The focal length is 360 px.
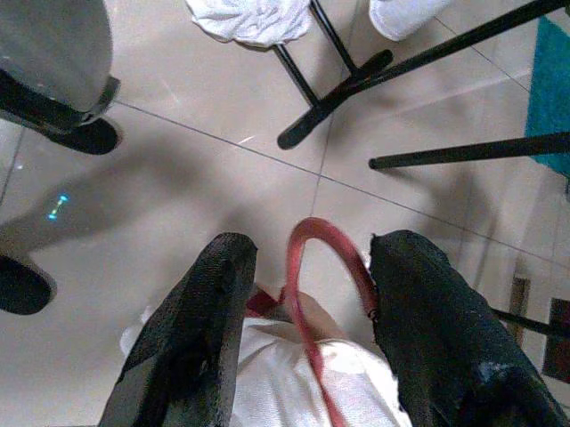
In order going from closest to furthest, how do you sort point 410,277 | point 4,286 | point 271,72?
1. point 410,277
2. point 4,286
3. point 271,72

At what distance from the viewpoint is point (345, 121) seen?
878 mm

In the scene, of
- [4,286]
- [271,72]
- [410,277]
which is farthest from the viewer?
[271,72]

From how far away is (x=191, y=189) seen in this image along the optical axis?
70.9 cm

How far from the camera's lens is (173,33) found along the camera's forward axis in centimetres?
70.2

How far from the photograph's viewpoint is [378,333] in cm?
9.1

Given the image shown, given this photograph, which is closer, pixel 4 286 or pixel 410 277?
pixel 410 277

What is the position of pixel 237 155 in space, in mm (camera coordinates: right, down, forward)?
(-101, -115, 755)

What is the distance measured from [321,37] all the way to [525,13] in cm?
44.6

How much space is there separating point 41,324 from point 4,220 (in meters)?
0.181

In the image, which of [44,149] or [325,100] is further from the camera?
[325,100]

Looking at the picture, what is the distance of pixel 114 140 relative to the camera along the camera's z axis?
2.074ft

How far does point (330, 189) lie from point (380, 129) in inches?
8.82

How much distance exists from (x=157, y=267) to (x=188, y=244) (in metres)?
0.072

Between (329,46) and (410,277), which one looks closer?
(410,277)

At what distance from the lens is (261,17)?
74.7 cm

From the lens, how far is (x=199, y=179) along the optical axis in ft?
2.354

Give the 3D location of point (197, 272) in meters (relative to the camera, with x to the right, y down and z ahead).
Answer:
(-0.019, 0.013, 0.076)

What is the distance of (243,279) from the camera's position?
0.086 meters

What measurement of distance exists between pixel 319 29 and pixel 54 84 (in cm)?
72.8

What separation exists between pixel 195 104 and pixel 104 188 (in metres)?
0.238

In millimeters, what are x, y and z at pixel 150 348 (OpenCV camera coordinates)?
(-23, 24, 61)

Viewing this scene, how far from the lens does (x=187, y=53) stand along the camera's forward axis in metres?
0.714
